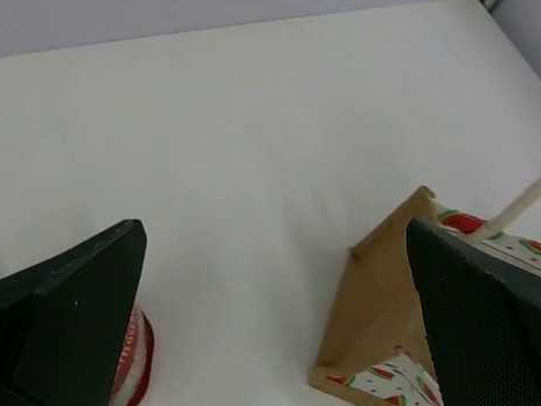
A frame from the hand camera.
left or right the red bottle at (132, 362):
left
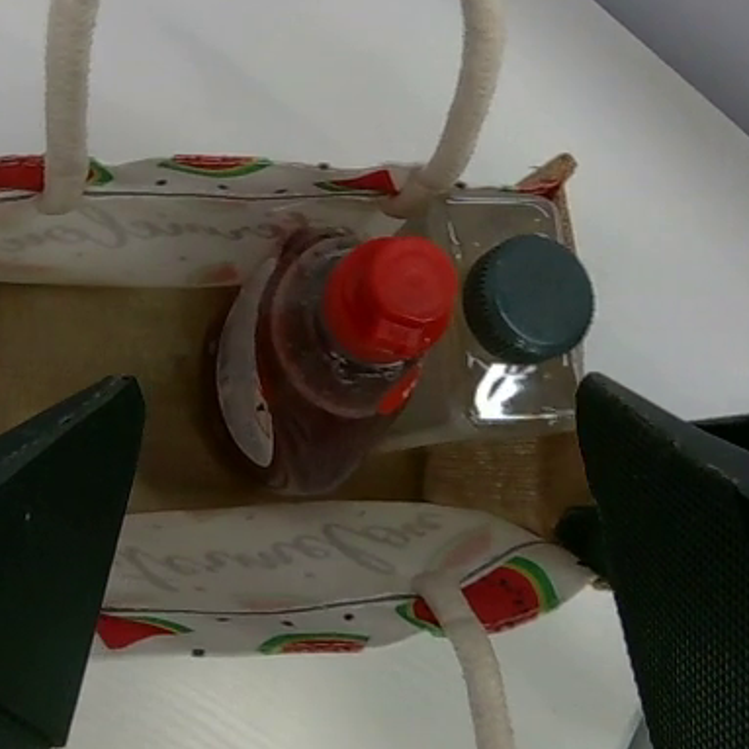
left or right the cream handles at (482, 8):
right
